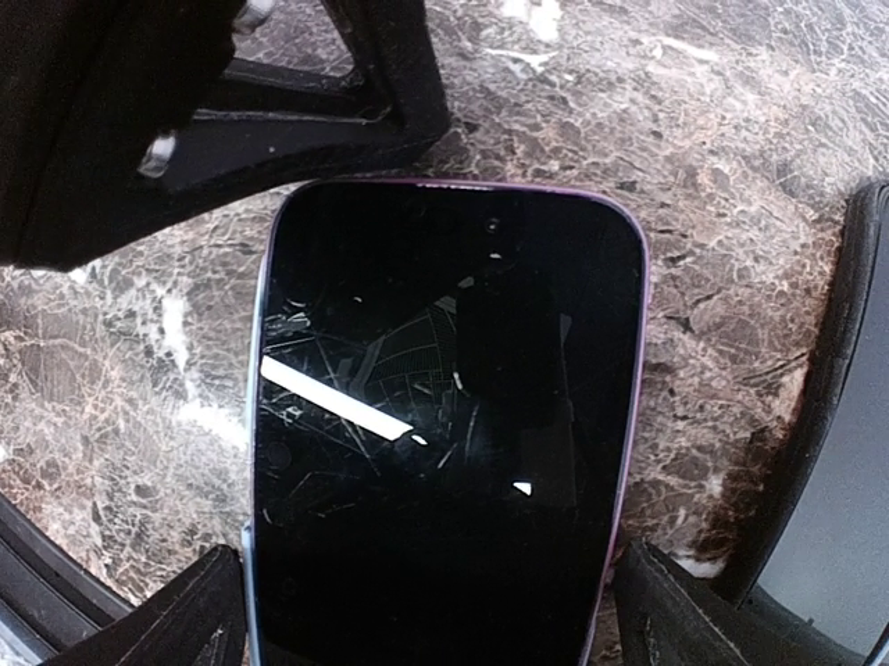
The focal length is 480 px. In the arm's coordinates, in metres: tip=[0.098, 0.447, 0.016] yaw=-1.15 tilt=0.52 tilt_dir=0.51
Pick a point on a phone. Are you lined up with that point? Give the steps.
Phone: at (445, 403)
Where the gripper would land: (433, 575)
Offset right in the picture: about 0.003 m
Offset up in the picture: about 0.038 m
Picture right, in the arm's axes = (cos(yaw), sin(yaw)) = (cos(-1.15), sin(-1.15)) = (0.408, -0.913)
Picture up, in the arm's axes = (-sin(yaw), cos(yaw)) = (0.913, 0.408)
Move = offset right * picture right + offset up * picture up = 0.003 * (0.408, -0.913) + 0.038 * (0.913, 0.408) = (0.036, 0.013) m
Target = tip + move = (0.098, 0.447) + (0.036, 0.013) = (0.134, 0.460) m
Distance to move = sqrt(0.036^2 + 0.013^2) = 0.038 m
Lined up (within 0.02 m)? 0.038 >= 0.02, so no
